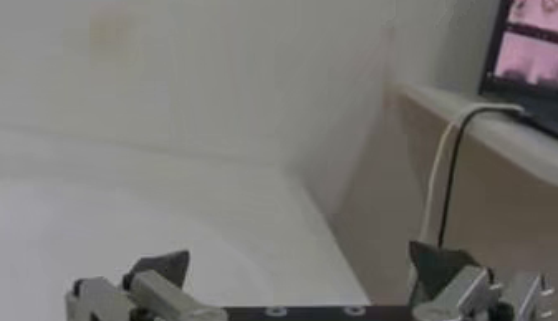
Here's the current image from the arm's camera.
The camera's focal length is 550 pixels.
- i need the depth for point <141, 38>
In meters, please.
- 0.687 meters
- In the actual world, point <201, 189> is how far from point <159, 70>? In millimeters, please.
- 175 millimeters
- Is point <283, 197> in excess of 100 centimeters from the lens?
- no
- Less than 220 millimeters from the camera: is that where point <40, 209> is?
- no
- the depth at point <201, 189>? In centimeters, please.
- 64.1 centimeters
